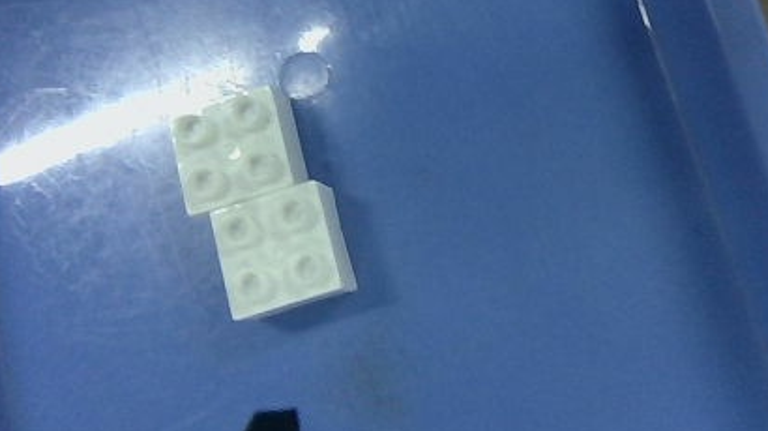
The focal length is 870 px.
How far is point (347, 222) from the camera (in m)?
0.263
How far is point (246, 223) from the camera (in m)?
0.244
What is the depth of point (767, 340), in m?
0.245
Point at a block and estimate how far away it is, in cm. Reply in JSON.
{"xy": [281, 252], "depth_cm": 24.2}
